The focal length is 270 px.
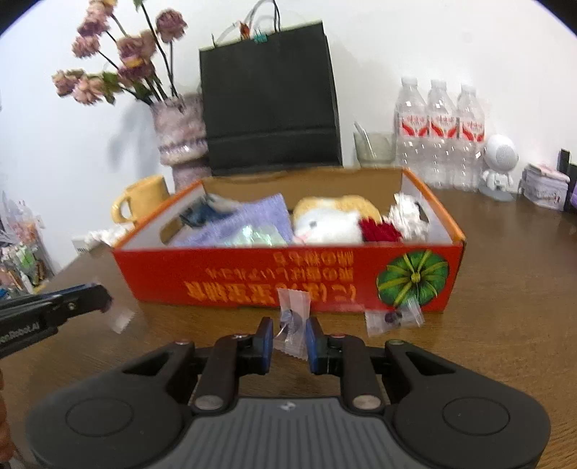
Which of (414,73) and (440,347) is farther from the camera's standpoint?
(414,73)

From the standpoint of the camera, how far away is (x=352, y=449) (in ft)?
0.134

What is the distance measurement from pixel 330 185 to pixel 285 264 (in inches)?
8.84

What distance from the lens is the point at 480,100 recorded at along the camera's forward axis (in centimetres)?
37.7

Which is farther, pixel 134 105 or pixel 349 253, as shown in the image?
pixel 134 105

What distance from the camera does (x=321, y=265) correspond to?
0.198 m

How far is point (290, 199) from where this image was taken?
0.409 m

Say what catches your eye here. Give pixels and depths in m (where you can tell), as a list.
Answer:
- small transparent sachet (293, 324)
- brown wooden table (505, 306): 0.194 m
- open red cardboard box (288, 277): 0.210 m

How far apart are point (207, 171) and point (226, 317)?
42.5cm

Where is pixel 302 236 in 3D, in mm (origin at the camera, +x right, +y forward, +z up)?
(11, 229, 20)

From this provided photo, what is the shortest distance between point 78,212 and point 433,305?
123.6cm

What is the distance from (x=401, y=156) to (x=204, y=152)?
0.402 m

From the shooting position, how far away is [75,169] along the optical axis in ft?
2.452

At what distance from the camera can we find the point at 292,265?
202 millimetres

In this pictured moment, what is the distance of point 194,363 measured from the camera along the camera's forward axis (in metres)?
0.083

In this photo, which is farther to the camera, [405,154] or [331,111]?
[405,154]

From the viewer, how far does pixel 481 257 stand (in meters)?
0.266

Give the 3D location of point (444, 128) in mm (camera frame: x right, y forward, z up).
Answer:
(291, 398, 247)
